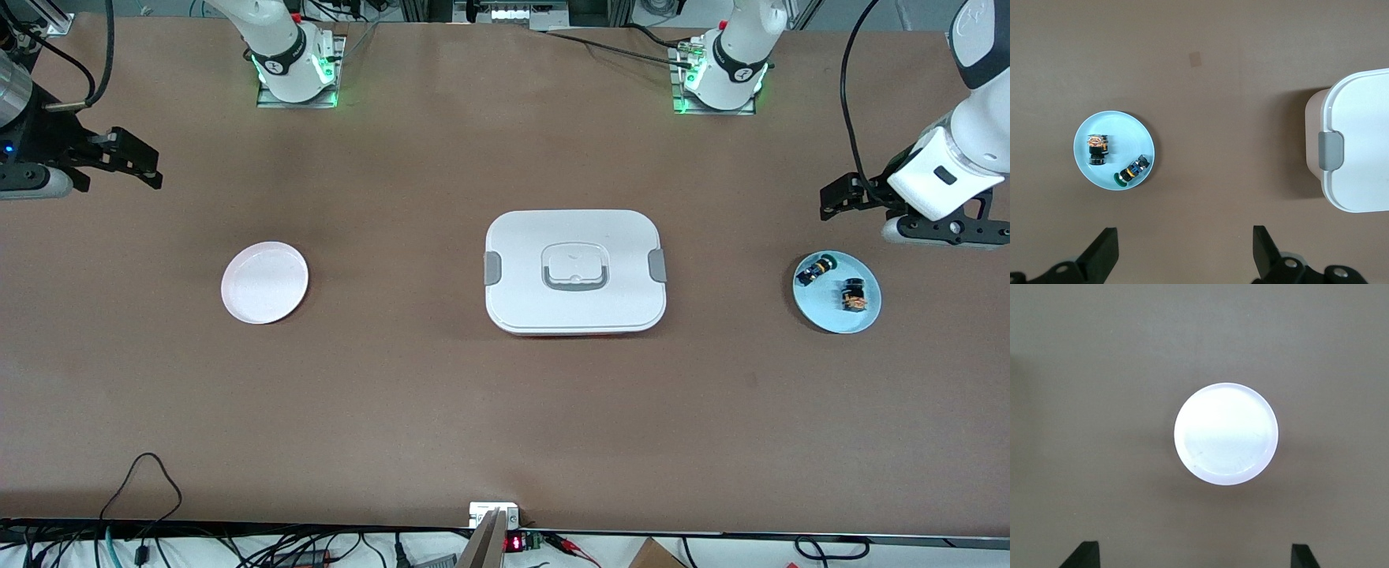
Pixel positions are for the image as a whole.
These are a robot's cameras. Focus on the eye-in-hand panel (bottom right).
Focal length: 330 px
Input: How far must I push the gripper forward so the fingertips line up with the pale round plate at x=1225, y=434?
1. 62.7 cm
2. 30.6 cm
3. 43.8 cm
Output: 3
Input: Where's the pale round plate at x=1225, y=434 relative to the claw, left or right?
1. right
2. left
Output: 1
